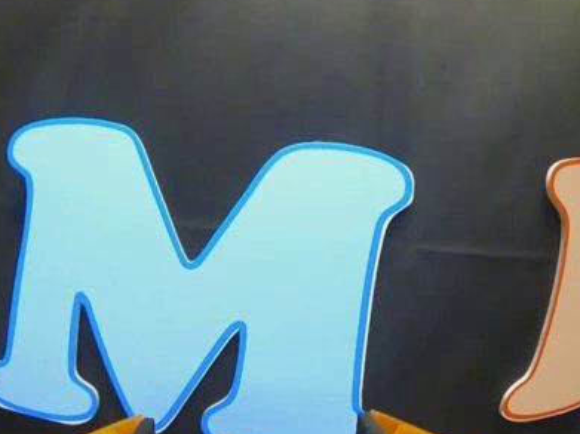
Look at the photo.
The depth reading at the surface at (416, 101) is 38.5 cm.
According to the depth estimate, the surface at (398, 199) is 36.7 cm from the camera.
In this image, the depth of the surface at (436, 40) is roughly 39.3 cm.
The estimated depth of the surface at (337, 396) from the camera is 34.8 cm.
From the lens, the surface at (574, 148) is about 38.8 cm away.
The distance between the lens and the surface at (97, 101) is 37.5 cm.
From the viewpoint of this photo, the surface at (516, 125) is 38.7 cm away.
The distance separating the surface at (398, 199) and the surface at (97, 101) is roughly 27.0 cm.
